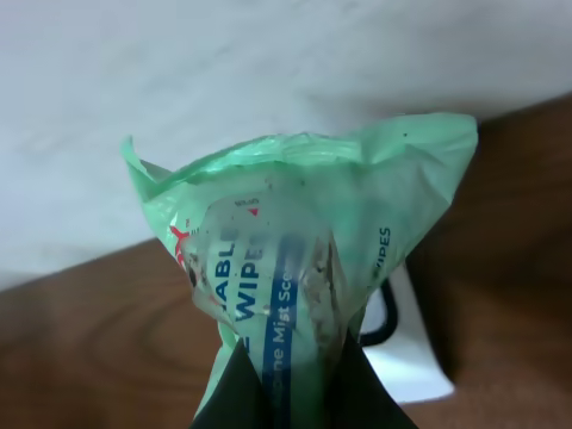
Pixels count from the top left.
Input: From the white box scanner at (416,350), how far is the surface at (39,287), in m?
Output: Approx. 0.488 m.
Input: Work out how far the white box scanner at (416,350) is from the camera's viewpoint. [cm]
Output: Approx. 17.0 cm.
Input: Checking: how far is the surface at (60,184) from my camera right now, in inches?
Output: Approx. 12.1 in.
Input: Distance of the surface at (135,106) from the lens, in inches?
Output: Approx. 9.3 in.
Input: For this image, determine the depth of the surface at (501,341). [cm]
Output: Approx. 21.1 cm.
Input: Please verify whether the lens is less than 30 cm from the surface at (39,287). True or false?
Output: False.
